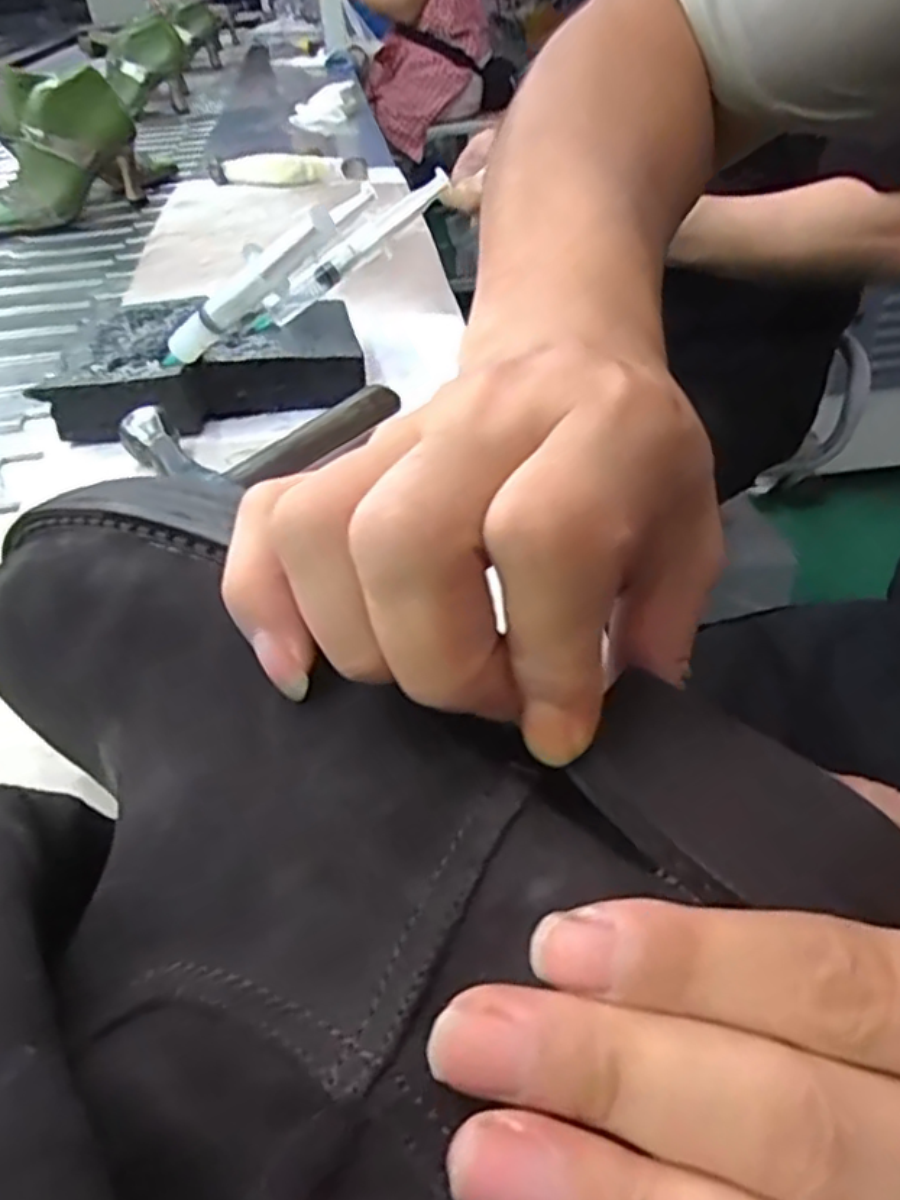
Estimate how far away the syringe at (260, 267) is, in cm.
41.0
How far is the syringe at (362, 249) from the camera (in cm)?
48.9
